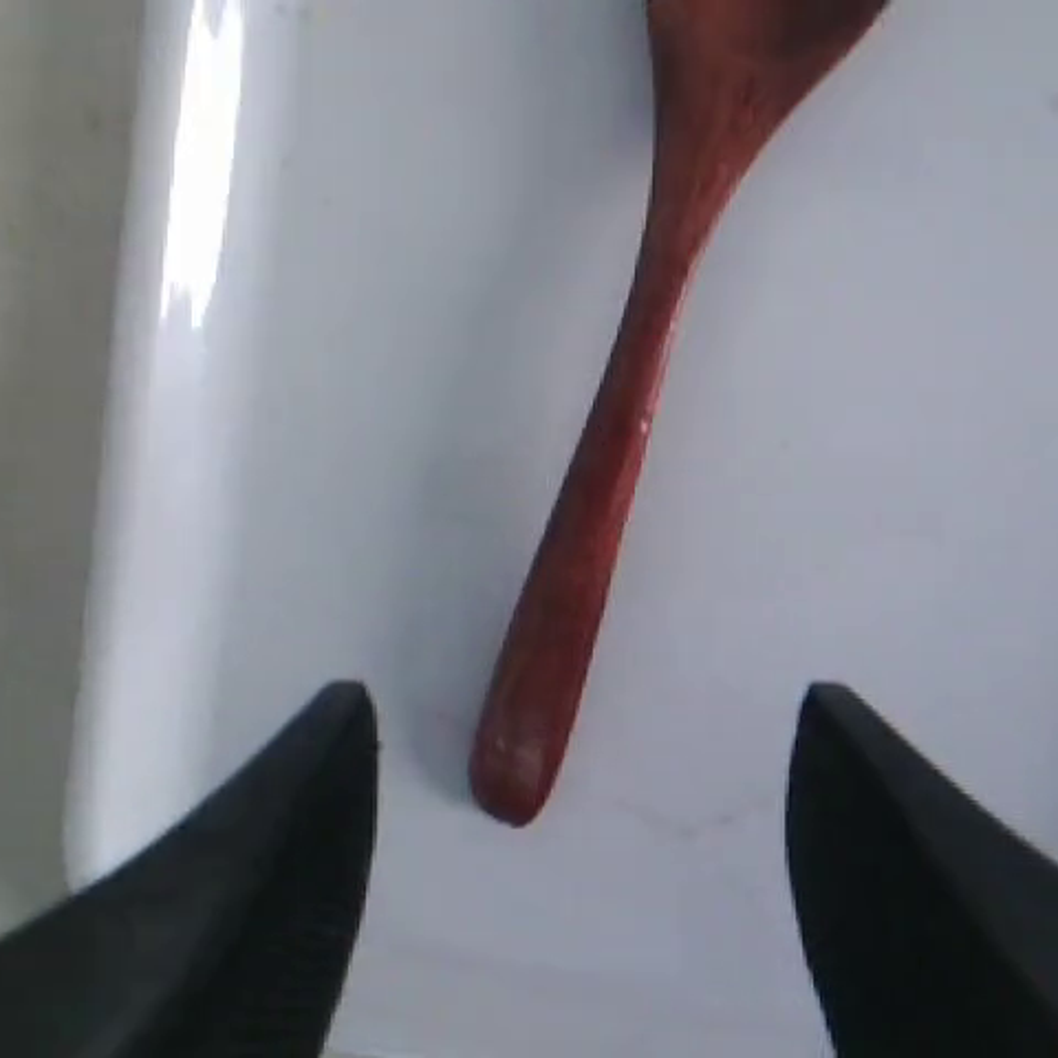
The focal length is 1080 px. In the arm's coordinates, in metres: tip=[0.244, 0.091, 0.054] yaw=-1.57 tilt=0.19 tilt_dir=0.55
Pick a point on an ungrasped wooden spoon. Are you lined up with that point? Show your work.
Ungrasped wooden spoon: pixel (622, 441)
Spot straight below the gripper: (627, 593)
Gap right in the image ~ -0.001 m
Gap up in the image ~ 0.028 m
Image right, in the arm's axes = (cos(yaw), sin(yaw)) = (cos(-1.57), sin(-1.57)) = (0.001, -1.000)
Image up, in the arm's axes = (-sin(yaw), cos(yaw)) = (1.000, 0.001)
Move = gap right * image right + gap up * image up = -0.001 * (0.001, -1.000) + 0.028 * (1.000, 0.001) = (0.028, 0.001) m
Target = tip + move = (0.244, 0.091) + (0.028, 0.001) = (0.272, 0.092) m
Distance to move = sqrt(0.028**2 + 0.001**2) = 0.028 m
Lined up (within 0.02 m)? 0.028 >= 0.02, so no
